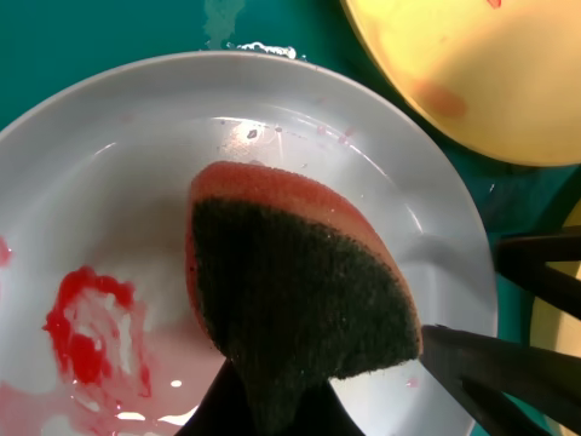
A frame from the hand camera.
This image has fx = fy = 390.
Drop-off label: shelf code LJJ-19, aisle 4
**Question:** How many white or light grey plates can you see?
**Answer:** There is one white plate in view.

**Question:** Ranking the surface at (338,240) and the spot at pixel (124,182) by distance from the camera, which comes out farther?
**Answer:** spot at pixel (124,182)

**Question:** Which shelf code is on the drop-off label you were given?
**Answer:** LJJ-19

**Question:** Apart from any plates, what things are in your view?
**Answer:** A red and dark green sponge, red smears, black gripper fingers, a teal surface

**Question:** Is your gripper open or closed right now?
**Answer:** Closed, pinching a sponge

